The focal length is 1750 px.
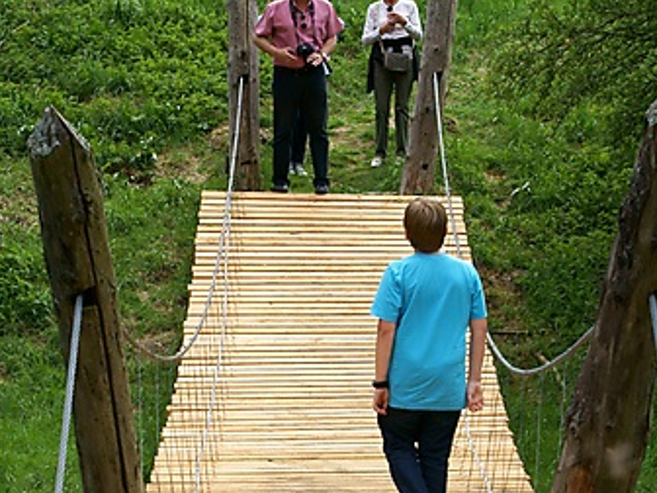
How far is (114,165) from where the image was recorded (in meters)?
14.0

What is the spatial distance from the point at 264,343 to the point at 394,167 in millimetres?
4098

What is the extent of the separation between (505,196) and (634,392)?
8473mm

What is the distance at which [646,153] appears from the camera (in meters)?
5.26

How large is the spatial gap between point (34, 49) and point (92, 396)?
1057 centimetres

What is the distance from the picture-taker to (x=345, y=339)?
9804 mm

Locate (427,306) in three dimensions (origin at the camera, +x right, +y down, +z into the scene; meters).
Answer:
(0.36, 0.22, 6.31)

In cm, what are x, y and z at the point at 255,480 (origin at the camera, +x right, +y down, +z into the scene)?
(-33, 106, 789)

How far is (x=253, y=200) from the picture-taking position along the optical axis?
457 inches

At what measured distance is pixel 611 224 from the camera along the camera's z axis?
13181 millimetres

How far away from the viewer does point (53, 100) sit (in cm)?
1499

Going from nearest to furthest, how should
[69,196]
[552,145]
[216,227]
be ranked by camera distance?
[69,196] < [216,227] < [552,145]

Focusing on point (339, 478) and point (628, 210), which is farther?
point (339, 478)

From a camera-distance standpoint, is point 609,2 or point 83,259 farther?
point 609,2

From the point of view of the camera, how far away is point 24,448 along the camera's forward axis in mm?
9760

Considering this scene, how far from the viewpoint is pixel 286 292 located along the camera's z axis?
34.1 ft

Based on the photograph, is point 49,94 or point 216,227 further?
point 49,94

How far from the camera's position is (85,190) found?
211 inches

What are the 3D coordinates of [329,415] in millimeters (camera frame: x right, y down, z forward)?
(5, 857, 8845)

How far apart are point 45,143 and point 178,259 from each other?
737 centimetres

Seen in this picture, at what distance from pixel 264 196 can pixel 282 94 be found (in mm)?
736

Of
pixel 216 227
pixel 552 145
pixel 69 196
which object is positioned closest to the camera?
pixel 69 196

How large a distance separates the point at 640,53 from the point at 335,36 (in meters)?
2.11
